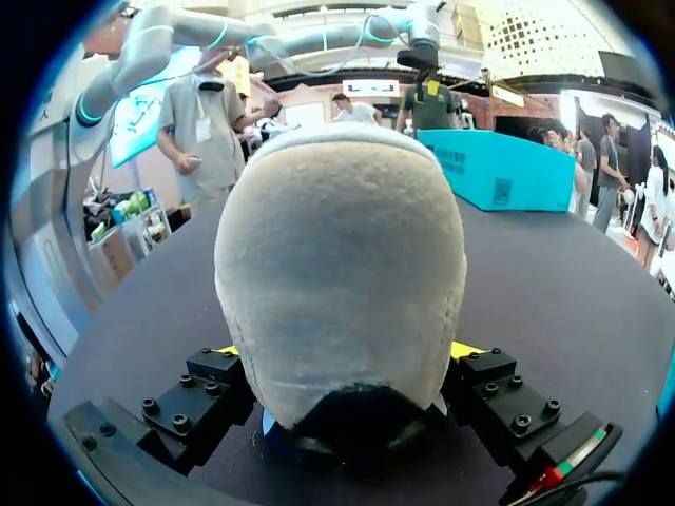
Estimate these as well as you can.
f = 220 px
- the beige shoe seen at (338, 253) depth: 0.047 m
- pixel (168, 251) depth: 0.306 m
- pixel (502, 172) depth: 0.294 m
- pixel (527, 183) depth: 0.303 m
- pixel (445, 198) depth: 0.051 m
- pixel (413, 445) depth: 0.046 m
